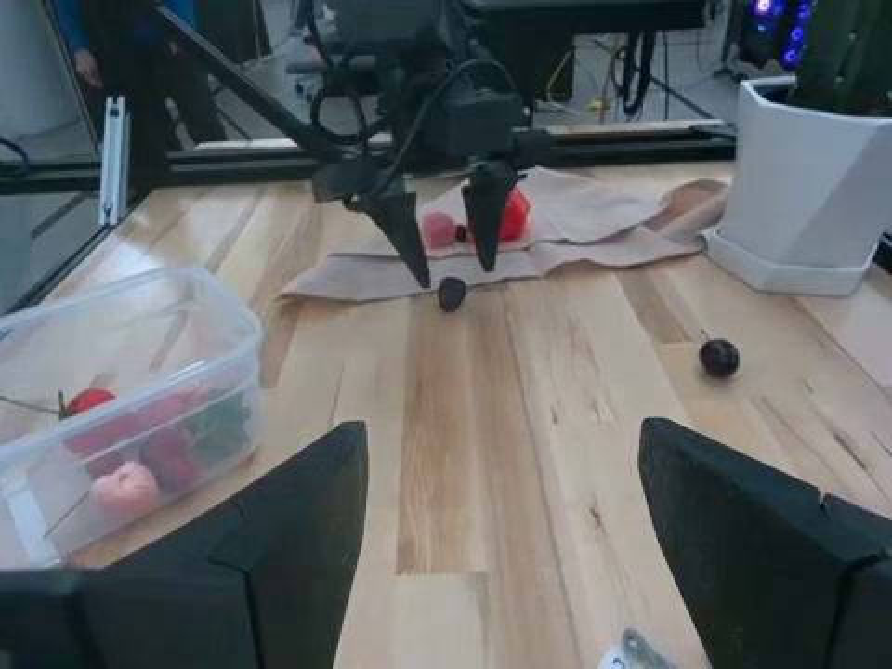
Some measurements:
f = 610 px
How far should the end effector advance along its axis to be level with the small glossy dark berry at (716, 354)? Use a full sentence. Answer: The remaining forward travel before the fingers are even with the small glossy dark berry at (716, 354) is 27.2 cm.
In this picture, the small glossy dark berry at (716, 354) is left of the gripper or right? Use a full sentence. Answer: The side of the gripper that the small glossy dark berry at (716, 354) is on is the right.
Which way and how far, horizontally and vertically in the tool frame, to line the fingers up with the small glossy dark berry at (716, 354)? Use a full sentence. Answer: To line the gripper up with the small glossy dark berry at (716, 354) in its own frame, it should move 16.6 cm to the right and 9.2 cm down.
